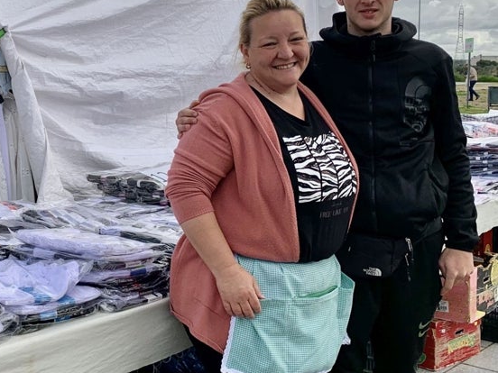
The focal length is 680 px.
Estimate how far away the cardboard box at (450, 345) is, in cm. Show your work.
Opposite edges: (423, 346), (481, 346)
True size ≈ 27.4 cm
Size in pixels = 481 − 423 = 58 px
Distance = focal length × true size ÷ size in pixels = 680 × 27.4 ÷ 58 = 321.2 cm
